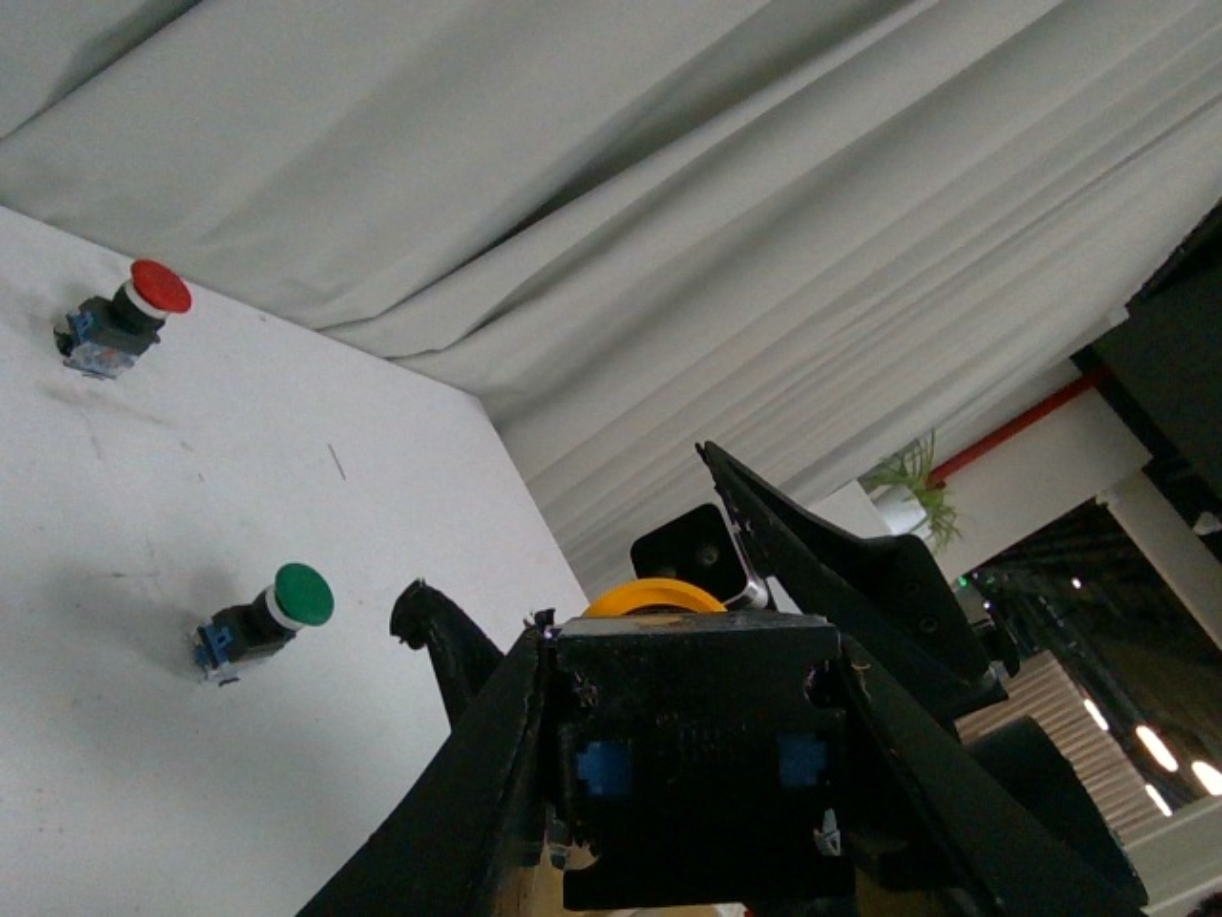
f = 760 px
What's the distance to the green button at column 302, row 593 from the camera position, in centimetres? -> 40.4 centimetres
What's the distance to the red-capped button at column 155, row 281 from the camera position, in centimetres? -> 45.0 centimetres
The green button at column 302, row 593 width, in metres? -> 0.036 metres
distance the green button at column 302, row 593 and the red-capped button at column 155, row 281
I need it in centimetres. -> 21.3 centimetres
